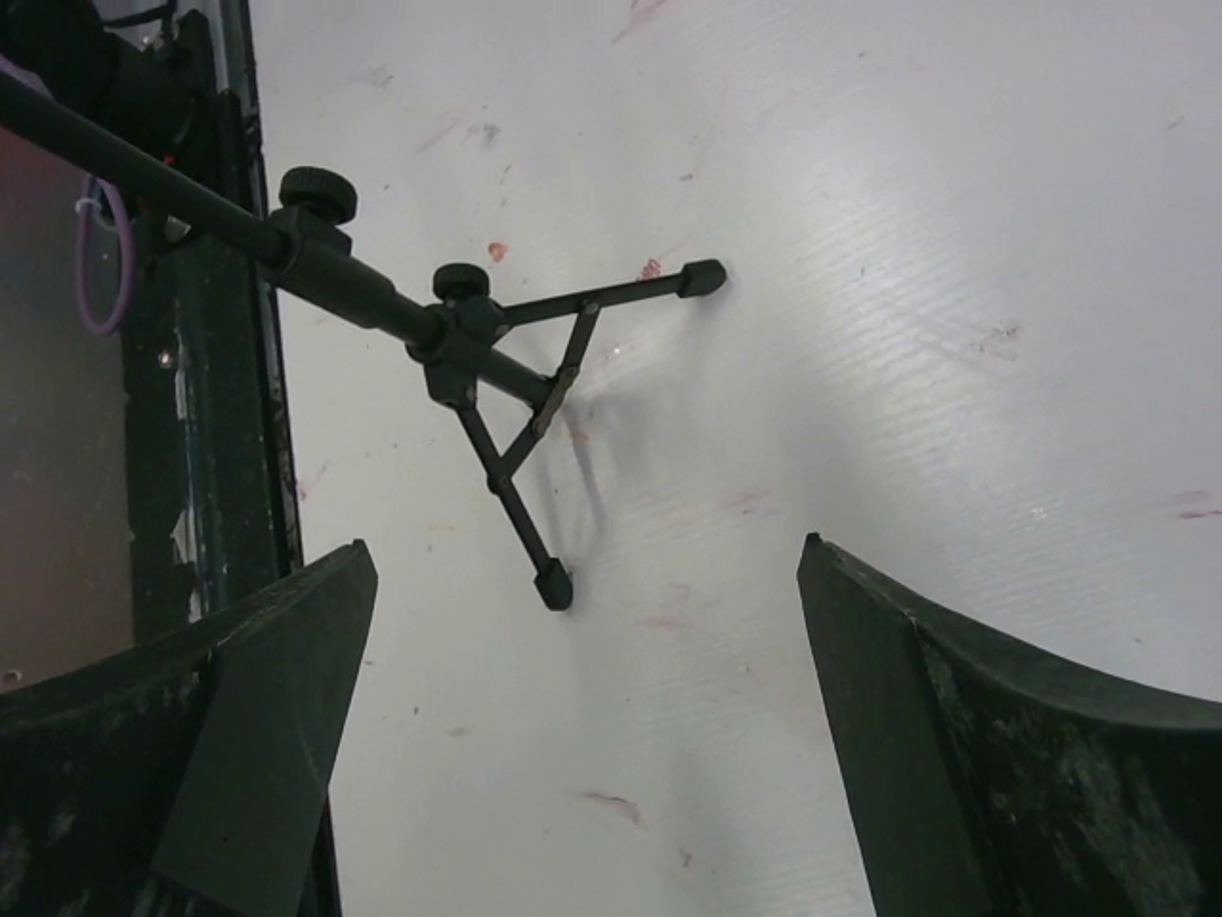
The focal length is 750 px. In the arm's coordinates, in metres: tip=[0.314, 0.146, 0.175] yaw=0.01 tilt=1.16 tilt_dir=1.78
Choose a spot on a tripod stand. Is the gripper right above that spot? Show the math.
Tripod stand: at (298, 247)
Going straight down, the gripper lands at: (778, 604)
Offset right in the picture ≈ -0.088 m
Offset up in the picture ≈ 0.091 m
Picture right, in the arm's axes = (cos(yaw), sin(yaw)) = (cos(0.01), sin(0.01)) = (1.000, 0.010)
Picture up, in the arm's axes = (-sin(yaw), cos(yaw)) = (-0.010, 1.000)
Move = offset right × picture right + offset up × picture up = -0.088 × (1.000, 0.010) + 0.091 × (-0.010, 1.000) = (-0.089, 0.090) m
Goal = tip + move = (0.314, 0.146) + (-0.089, 0.090) = (0.225, 0.236) m
Distance to move = √((-0.089)² + 0.090²) = 0.127 m
Lined up (within 0.02 m)? 0.127 ≥ 0.02, so no
